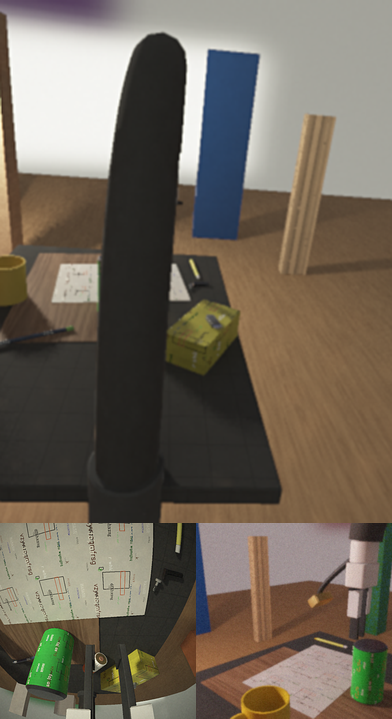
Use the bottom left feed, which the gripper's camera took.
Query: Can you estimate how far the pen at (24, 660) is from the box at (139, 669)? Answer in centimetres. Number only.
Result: 31.1
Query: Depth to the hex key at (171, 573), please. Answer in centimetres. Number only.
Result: 14.8
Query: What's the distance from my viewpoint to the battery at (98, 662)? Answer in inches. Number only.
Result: 9.8
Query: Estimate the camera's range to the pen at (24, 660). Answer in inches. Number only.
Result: 11.4
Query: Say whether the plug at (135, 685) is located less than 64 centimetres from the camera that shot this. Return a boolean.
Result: true
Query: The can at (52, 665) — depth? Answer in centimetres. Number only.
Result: 15.5
